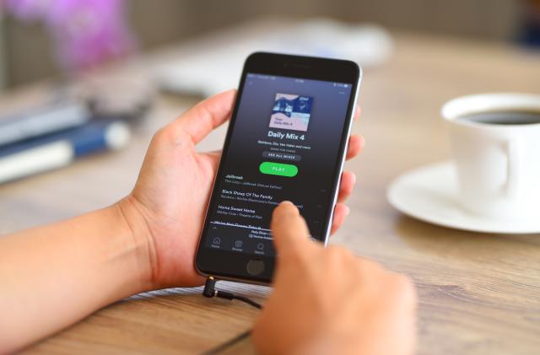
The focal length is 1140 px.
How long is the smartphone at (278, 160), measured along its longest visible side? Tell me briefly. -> Judging from the image, the smartphone at (278, 160) is about 5.4 in long.
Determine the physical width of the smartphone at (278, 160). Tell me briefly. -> The smartphone at (278, 160) is roughly 2.8 in across.
